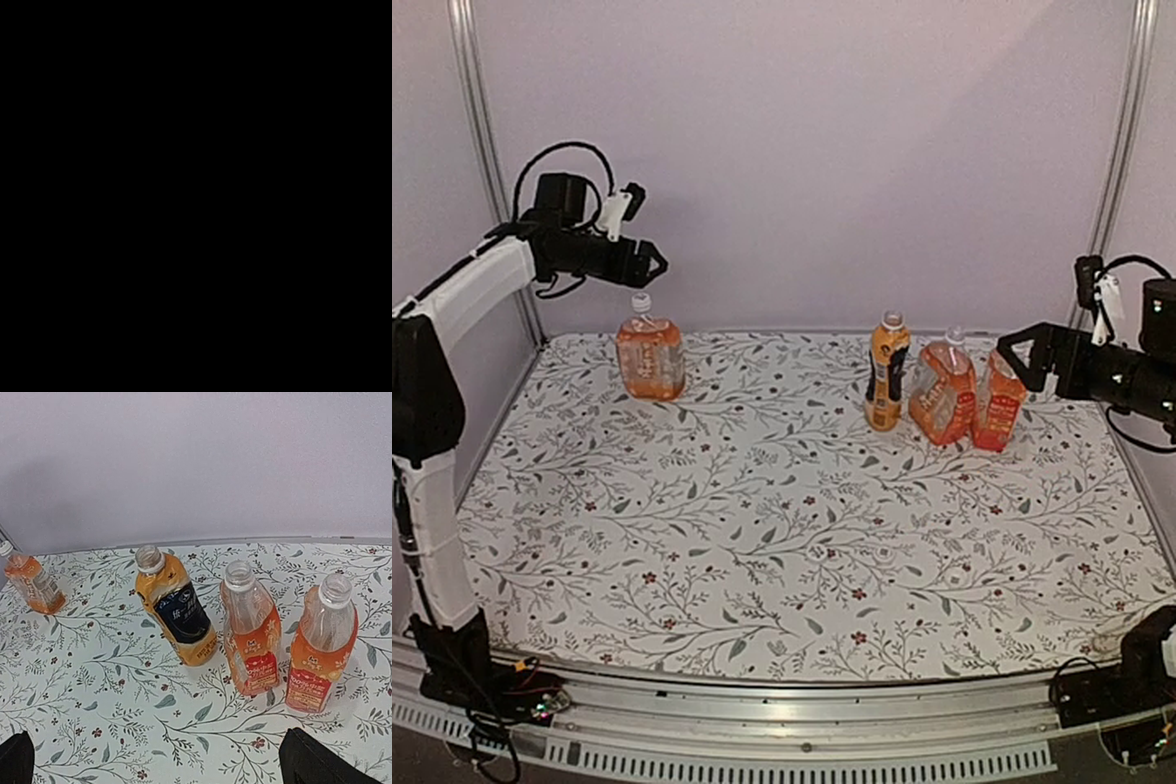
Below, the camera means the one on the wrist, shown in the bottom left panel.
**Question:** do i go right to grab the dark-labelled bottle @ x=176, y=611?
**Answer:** yes

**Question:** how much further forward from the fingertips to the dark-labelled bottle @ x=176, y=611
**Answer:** Around 256 mm forward.

